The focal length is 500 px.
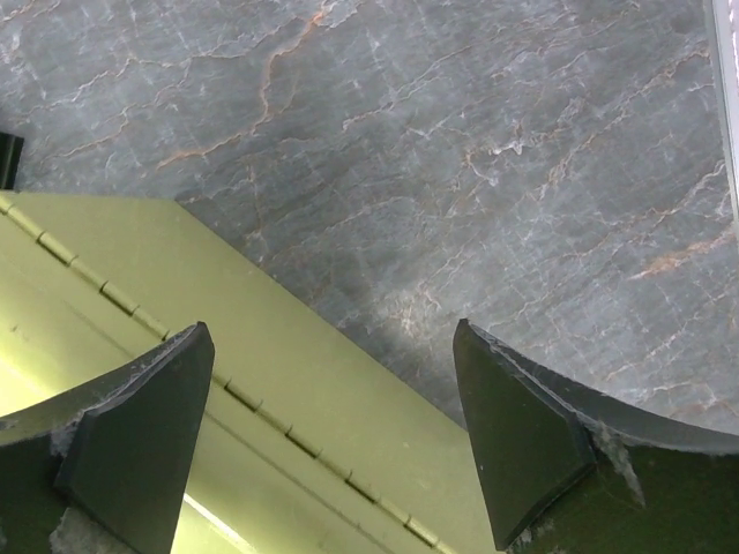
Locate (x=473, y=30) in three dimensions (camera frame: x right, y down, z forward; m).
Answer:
(0.064, -0.152, 0.312)

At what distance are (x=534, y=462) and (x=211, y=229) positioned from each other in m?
0.274

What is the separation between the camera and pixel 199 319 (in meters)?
0.192

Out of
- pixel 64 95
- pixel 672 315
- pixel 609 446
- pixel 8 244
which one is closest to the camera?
pixel 609 446

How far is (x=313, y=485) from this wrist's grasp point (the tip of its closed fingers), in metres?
0.048

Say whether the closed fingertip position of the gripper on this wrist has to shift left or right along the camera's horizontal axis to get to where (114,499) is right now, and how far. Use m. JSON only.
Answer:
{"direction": "left", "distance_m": 0.032}

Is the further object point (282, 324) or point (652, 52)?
point (652, 52)

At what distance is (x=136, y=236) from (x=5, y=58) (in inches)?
7.86

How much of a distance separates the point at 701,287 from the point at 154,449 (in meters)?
0.355

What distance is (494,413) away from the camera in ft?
0.373

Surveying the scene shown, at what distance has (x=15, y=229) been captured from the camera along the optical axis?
5.82 inches

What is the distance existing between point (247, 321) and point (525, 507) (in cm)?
16.0

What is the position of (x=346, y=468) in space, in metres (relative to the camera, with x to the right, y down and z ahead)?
(-0.008, 0.066, 0.173)

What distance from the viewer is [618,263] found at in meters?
0.334

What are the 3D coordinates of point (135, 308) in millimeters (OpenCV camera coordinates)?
(-78, 11, 162)

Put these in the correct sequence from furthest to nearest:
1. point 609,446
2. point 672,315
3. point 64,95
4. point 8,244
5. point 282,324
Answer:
point 672,315, point 64,95, point 282,324, point 8,244, point 609,446

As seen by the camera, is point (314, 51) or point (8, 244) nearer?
point (8, 244)

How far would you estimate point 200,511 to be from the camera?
13.5 centimetres

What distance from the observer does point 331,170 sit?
320mm

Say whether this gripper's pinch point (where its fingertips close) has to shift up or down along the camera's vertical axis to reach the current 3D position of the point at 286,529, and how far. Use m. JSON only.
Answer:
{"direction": "down", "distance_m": 0.054}

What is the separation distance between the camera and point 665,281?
33.7cm

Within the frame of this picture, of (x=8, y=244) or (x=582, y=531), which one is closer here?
(x=582, y=531)

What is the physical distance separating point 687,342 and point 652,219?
8.6 centimetres

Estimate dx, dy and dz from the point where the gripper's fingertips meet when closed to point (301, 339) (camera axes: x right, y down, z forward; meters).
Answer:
(-0.025, 0.016, 0.117)

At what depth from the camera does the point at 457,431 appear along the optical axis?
33.3 cm

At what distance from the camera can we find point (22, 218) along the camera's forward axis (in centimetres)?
15.0

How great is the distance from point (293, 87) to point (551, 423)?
0.281 meters
